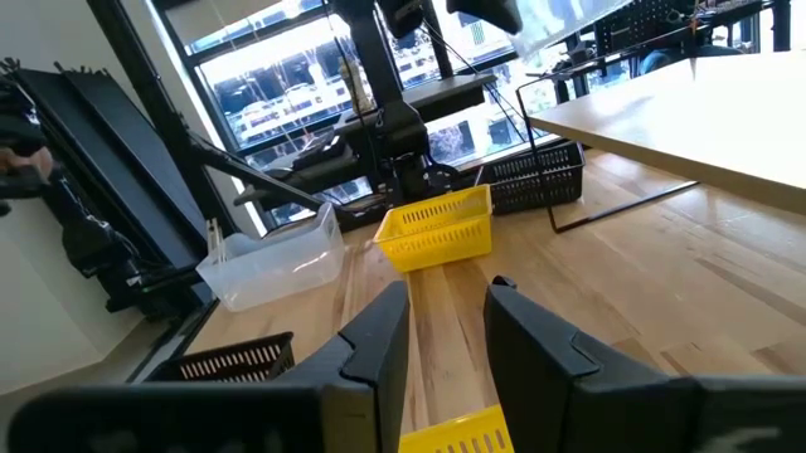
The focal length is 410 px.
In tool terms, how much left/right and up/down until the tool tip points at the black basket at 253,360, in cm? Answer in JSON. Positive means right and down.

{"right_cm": -15.9, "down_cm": 19.8}

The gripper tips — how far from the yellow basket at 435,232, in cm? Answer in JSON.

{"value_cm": 39.4}

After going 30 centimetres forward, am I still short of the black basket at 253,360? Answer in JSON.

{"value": false}

